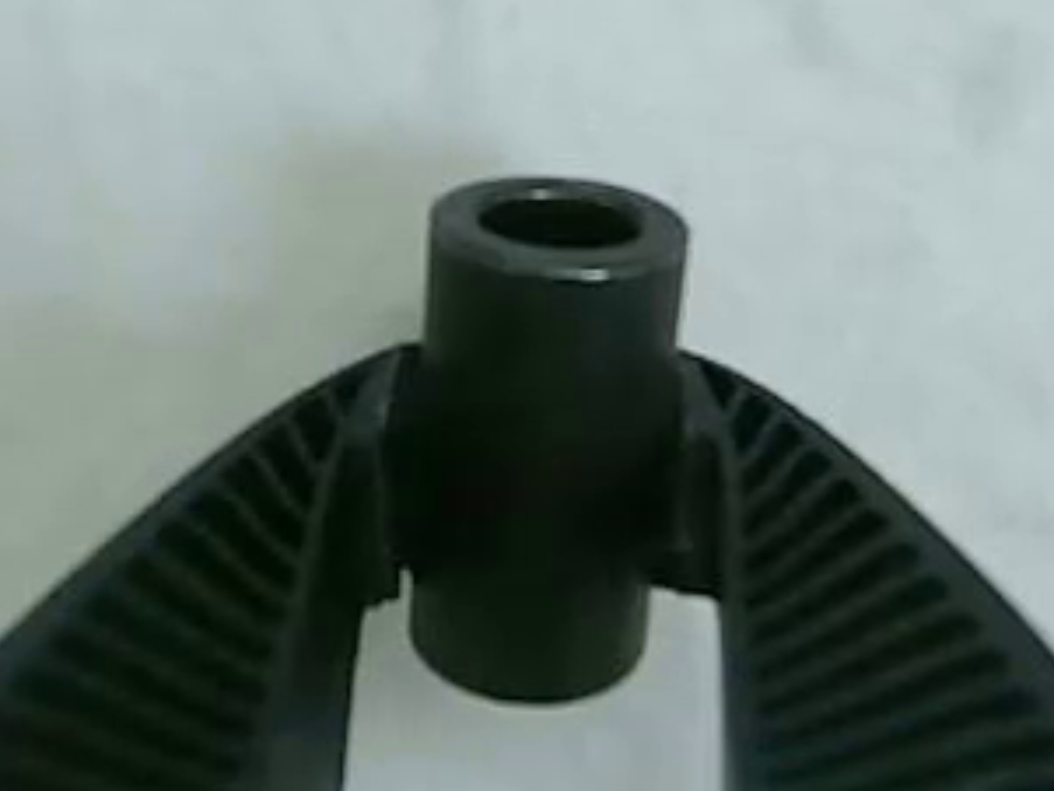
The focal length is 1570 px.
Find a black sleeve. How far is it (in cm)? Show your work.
Position in the image: (548, 428)
Endpoints: (516, 697), (568, 178)
Size in the image = sqrt((568 - 516)^2 + (697 - 178)^2) = 522 px
Actual size ≈ 4.0 cm
Distance = focal length * actual size / size in the image = 1570 * 4.0 / 522 = 12.0 cm
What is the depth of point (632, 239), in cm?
12.0
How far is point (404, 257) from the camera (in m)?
0.136
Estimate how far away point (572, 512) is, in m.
0.116
